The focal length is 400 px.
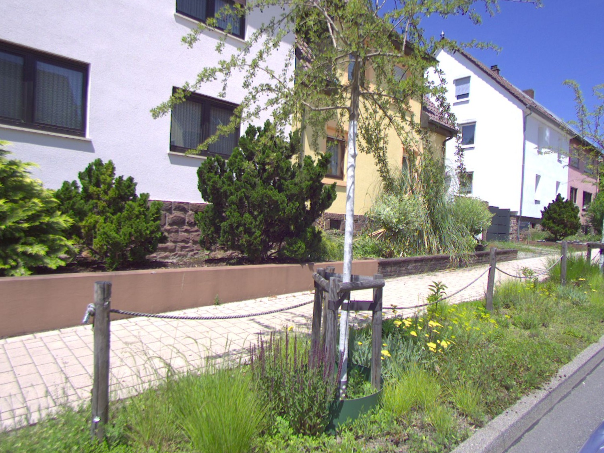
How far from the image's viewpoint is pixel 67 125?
23.7ft

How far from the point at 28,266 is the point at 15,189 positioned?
908 millimetres

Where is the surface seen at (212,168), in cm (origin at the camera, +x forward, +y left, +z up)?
(705, 158, 99)

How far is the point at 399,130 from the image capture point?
10.9ft

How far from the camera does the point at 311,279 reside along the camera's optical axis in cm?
706

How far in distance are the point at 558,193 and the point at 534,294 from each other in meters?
22.6

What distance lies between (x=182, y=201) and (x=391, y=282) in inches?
184

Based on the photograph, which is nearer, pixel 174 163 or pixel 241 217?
pixel 241 217

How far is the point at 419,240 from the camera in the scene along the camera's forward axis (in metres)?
11.0

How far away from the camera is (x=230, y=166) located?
6.98m

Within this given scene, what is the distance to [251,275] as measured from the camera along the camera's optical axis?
6192mm

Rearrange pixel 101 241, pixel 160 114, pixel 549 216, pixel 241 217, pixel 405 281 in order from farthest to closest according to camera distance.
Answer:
pixel 549 216, pixel 405 281, pixel 241 217, pixel 101 241, pixel 160 114

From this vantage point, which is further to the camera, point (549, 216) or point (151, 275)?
point (549, 216)

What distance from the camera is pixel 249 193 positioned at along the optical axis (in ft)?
21.2

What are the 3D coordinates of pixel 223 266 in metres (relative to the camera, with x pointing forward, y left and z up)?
(5.89, 1.16, -0.57)

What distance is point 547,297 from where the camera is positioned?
7.11 m

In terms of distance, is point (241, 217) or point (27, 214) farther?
point (241, 217)

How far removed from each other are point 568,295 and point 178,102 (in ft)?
24.1

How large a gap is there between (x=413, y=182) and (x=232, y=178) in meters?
6.66

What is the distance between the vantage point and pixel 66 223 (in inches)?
203

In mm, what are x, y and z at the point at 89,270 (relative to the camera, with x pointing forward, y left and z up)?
(5389, 2877, -581)

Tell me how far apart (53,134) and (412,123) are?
20.4 ft

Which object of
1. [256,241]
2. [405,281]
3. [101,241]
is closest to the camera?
[101,241]
